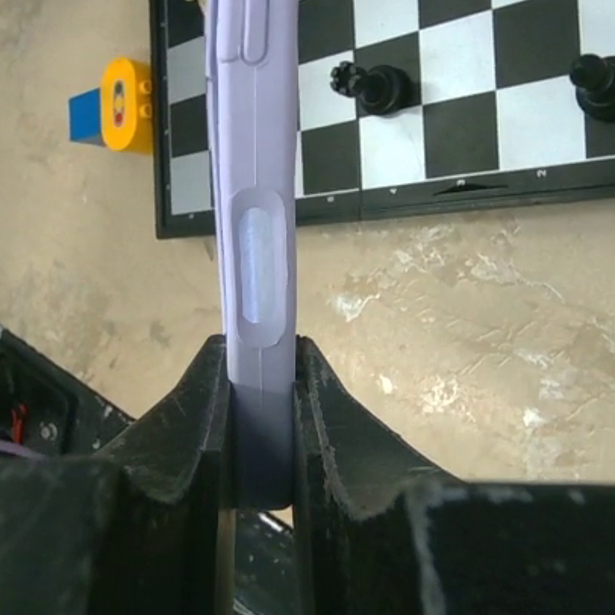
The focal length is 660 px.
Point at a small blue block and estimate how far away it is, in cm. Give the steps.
Pixel: (85, 117)
Edges: (83, 93), (85, 142)
Span in the image = sqrt((85 - 83)^2 + (142 - 93)^2) = 49 px
True span ≈ 3.5 cm
Distance from the camera = focal length * true span / span in the image = 660 * 3.5 / 49 = 47.1 cm
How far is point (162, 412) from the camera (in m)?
0.097
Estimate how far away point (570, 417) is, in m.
0.288
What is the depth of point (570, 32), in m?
0.266
